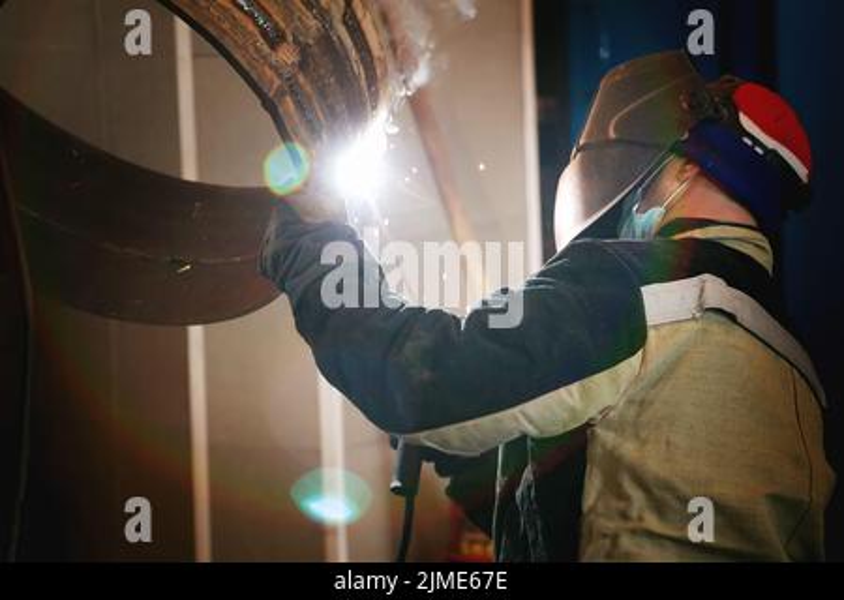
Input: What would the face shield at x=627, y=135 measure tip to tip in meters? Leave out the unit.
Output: 0.33
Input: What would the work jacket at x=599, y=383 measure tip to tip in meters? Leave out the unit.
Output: 0.76
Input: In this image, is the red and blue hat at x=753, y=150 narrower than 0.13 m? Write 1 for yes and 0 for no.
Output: 0
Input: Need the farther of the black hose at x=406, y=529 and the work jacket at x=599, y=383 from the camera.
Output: black hose
